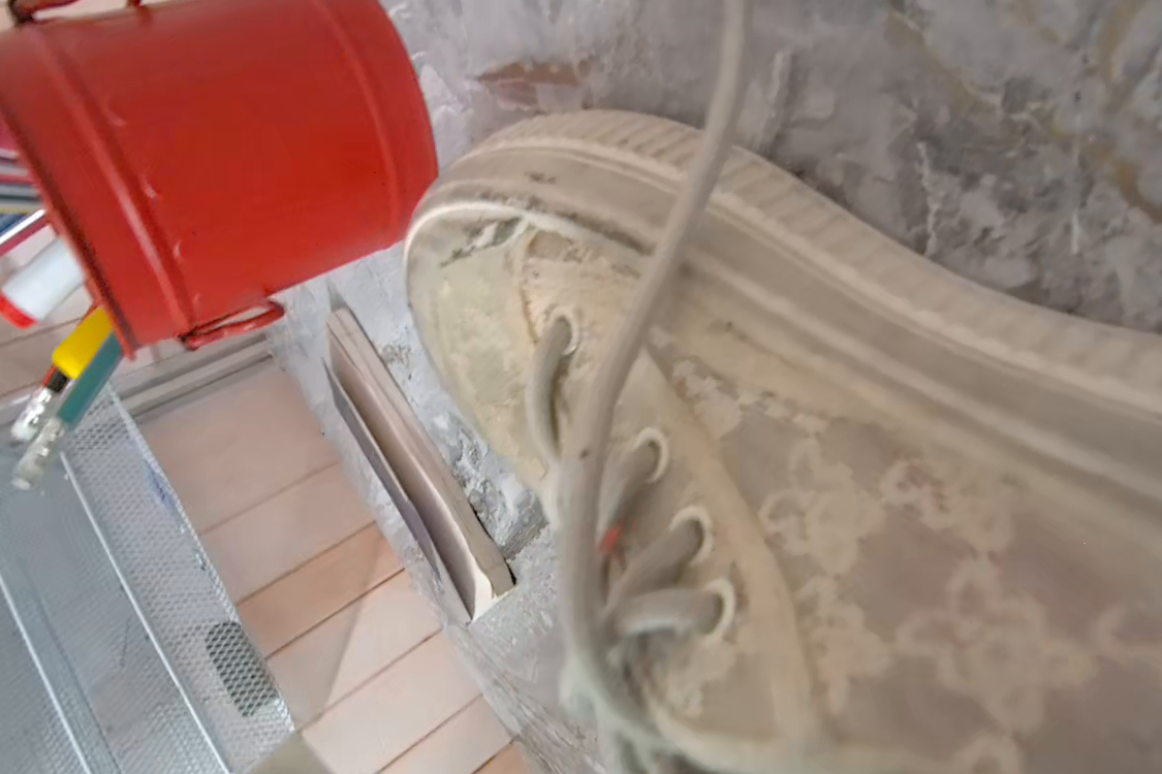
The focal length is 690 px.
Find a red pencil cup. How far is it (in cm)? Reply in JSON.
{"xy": [221, 127], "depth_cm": 20.9}
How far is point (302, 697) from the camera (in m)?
0.62
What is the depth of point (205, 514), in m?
0.65
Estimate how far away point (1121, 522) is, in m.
0.08
